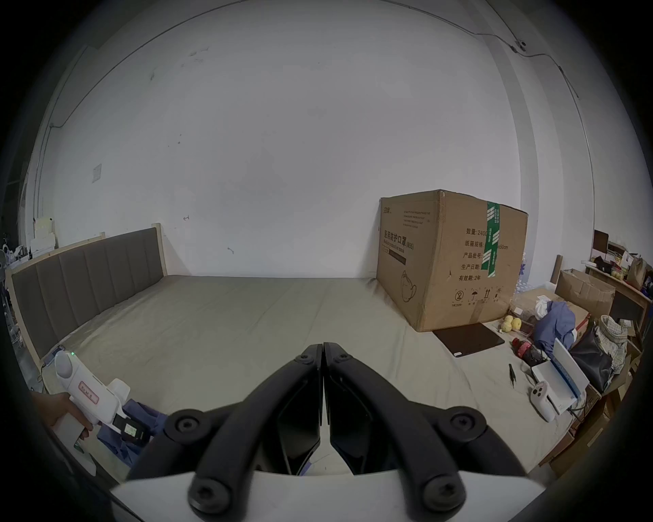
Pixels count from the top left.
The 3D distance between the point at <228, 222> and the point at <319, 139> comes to 29.3 in.
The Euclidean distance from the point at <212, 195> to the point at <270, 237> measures 18.8 in.
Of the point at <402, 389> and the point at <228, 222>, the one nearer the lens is the point at <402, 389>.
